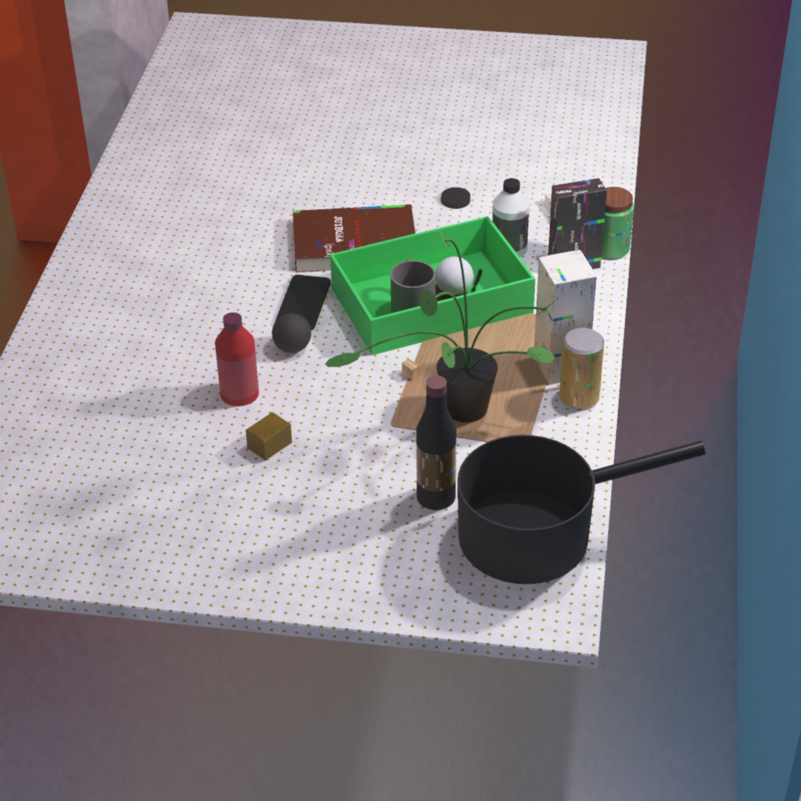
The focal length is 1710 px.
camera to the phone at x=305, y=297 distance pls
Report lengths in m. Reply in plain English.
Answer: Along the camera's viewing axis, the phone at x=305, y=297 is 3.00 meters out.
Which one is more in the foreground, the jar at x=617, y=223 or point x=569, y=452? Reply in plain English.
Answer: Between the jar at x=617, y=223 and point x=569, y=452, the one more in the foreground is point x=569, y=452.
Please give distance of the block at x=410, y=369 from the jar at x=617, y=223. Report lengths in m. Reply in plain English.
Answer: A straight line from the block at x=410, y=369 to the jar at x=617, y=223 would be 0.49 meters long.
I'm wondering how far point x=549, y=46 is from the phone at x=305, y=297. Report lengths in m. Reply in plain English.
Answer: The estimated distance from point x=549, y=46 to the phone at x=305, y=297 is 1.00 meters.
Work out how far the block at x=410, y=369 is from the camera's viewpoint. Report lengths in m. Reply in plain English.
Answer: From the viewpoint of this photo, the block at x=410, y=369 is 2.82 meters away.
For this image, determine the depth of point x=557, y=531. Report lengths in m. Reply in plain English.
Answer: Looking through the camera, point x=557, y=531 is about 2.43 meters away.
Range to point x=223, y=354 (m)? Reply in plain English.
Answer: Relative to the camera, point x=223, y=354 sits at a depth of 2.73 meters.
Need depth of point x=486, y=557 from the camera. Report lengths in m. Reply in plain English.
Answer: In this image, the depth of point x=486, y=557 is roughly 2.48 meters.
